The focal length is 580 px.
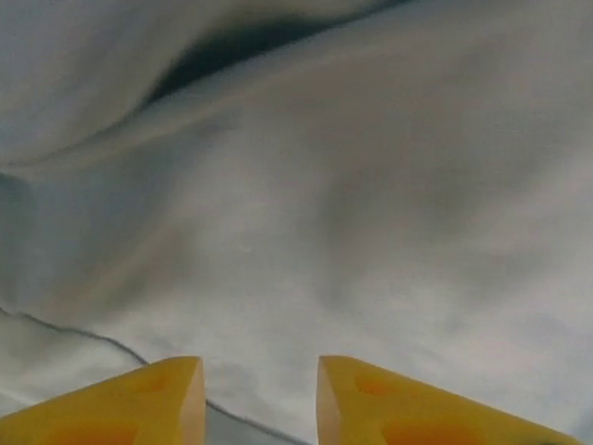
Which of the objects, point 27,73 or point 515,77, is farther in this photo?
point 515,77

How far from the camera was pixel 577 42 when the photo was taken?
10.0 centimetres

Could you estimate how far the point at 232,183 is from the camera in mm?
98

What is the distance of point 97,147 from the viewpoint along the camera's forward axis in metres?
0.088

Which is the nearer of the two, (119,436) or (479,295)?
(119,436)

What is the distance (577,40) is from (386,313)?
0.062 metres

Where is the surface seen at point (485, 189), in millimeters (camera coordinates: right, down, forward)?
(35, -6, 110)

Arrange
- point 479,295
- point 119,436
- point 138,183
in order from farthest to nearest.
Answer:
point 479,295
point 138,183
point 119,436

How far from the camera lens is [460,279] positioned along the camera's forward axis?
120 mm

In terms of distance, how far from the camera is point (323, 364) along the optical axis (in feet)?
0.293

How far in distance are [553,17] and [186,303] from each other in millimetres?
80

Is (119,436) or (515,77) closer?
(119,436)

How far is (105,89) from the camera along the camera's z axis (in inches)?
3.20

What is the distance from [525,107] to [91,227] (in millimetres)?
78

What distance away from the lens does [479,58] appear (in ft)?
0.318

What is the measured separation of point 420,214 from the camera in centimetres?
11.0

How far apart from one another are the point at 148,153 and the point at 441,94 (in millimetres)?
50

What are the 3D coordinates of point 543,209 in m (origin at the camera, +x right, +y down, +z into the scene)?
(0.047, -0.003, 0.116)

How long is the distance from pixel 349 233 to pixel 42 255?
5.4 cm

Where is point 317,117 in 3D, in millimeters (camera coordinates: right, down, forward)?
(4, -17, 96)

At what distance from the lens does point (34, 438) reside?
0.217 feet

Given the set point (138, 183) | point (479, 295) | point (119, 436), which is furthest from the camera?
point (479, 295)

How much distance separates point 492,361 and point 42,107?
10.9 cm
